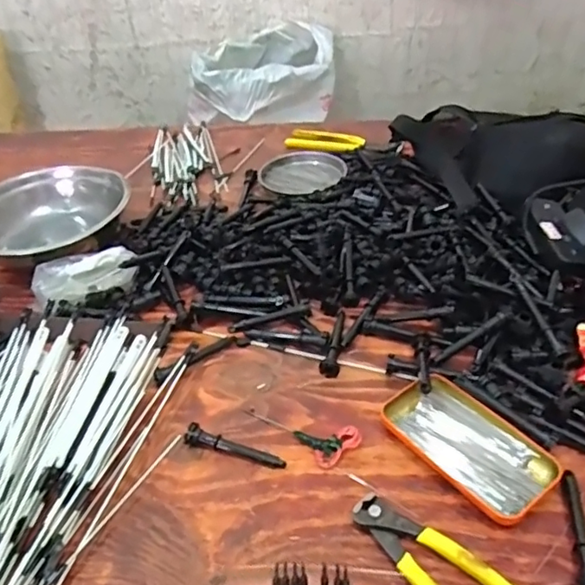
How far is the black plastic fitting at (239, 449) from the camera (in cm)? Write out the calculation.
Opposite edges: (187, 429), (282, 468)
True size ≈ 9.2 cm
Apparent size = sqrt((282 - 187)^2 + (468 - 429)^2) = 103 px
Focal length ≈ 570 px
Distance = focal length * true size / apparent size = 570 * 9.2 / 103 = 50.9 cm
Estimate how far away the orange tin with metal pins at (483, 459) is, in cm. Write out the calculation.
Opposite edges: (404, 388), (537, 502)
True size ≈ 15.0 cm
Apparent size = sqrt((537 - 404)^2 + (502 - 388)^2) = 175 px
Distance = focal length * true size / apparent size = 570 * 15.0 / 175 = 48.9 cm
